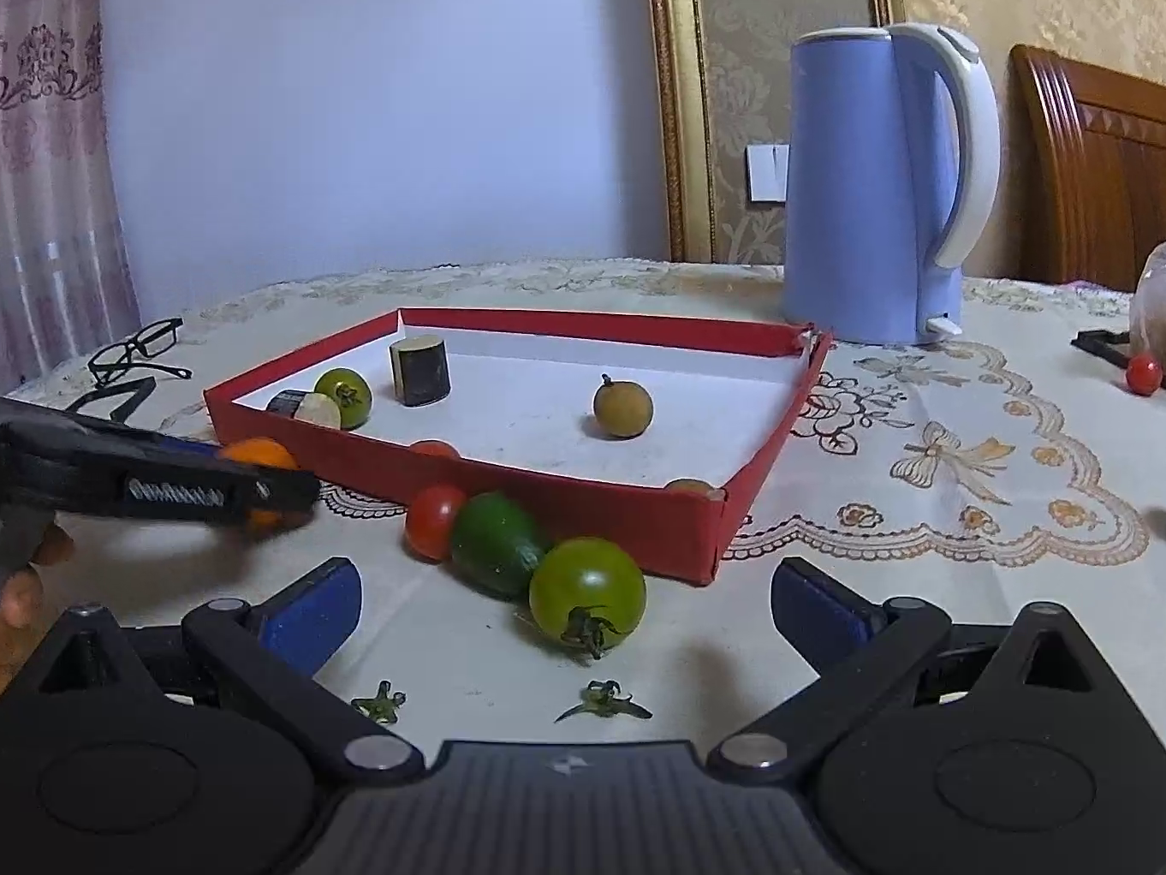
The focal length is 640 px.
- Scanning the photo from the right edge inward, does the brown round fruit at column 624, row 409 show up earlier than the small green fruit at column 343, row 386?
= yes
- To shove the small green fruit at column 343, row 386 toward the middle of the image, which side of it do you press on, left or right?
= left
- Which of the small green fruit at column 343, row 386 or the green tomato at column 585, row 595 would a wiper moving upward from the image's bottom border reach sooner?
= the green tomato
